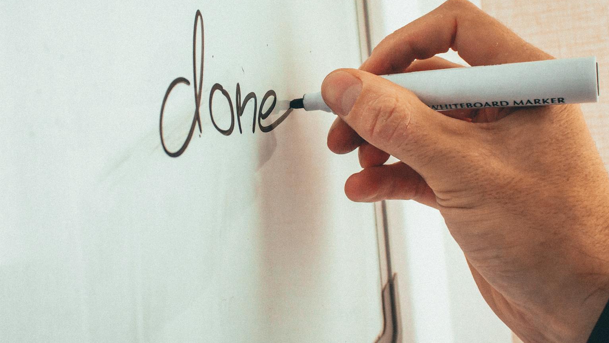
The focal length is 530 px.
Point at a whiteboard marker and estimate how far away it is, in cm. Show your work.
Location: (492, 86)
Opposite edges: (290, 103), (595, 78)
Size in pixels = sqrt((595 - 290)**2 + (103 - 78)**2) = 306 px
Actual size ~ 11.3 cm
Distance = focal length * actual size / size in pixels = 530 * 11.3 / 306 = 19.6 cm
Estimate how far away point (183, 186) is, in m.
0.16
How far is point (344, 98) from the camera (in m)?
0.21
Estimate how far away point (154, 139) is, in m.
0.15
